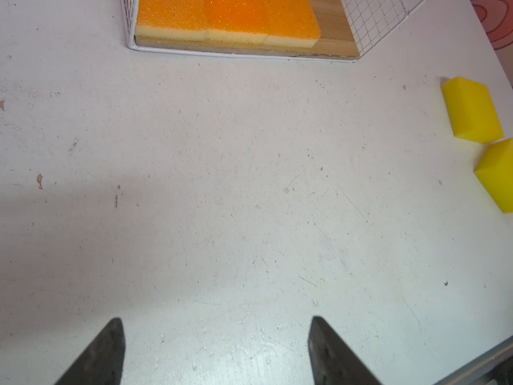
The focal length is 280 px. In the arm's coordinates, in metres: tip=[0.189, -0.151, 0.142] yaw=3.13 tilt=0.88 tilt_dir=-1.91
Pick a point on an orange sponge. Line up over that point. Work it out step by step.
Orange sponge: pixel (237, 16)
Spot straight below the gripper: (148, 309)
Offset right in the picture ≈ 0.065 m
Offset up in the picture ≈ 0.255 m
Picture right, in the arm's axes = (cos(yaw), sin(yaw)) = (cos(3.13), sin(3.13)) = (-1.000, 0.012)
Picture up, in the arm's axes = (-sin(yaw), cos(yaw)) = (-0.012, -1.000)
Move = offset right × picture right + offset up × picture up = 0.065 × (-1.000, 0.012) + 0.255 × (-0.012, -1.000) = (-0.068, -0.254) m
Goal = tip + move = (0.189, -0.151) + (-0.068, -0.254) = (0.121, -0.405) m
Length of the move = √((-0.068)² + (-0.254)²) = 0.263 m
Lined up before the move (within 0.02 m)? 0.263 ≥ 0.02, so no
